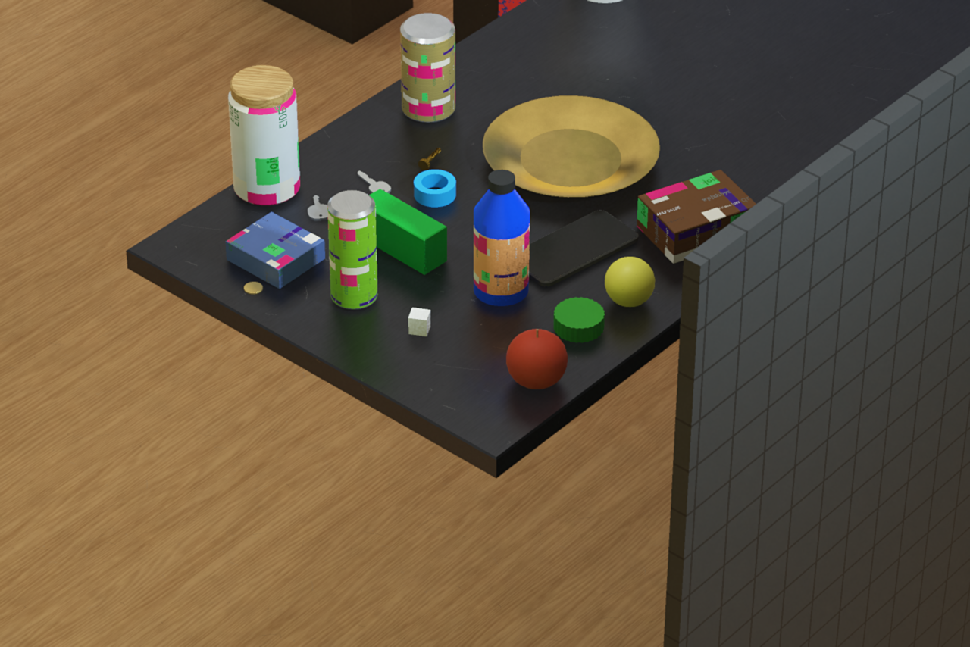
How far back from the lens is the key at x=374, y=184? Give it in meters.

3.63

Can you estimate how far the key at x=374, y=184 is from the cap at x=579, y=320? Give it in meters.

0.37

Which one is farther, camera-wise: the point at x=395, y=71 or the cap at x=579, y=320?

point at x=395, y=71

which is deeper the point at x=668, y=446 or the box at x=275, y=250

point at x=668, y=446

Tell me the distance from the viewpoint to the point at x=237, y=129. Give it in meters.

3.54

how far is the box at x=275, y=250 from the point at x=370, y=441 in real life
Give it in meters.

1.18

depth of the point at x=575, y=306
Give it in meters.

3.42

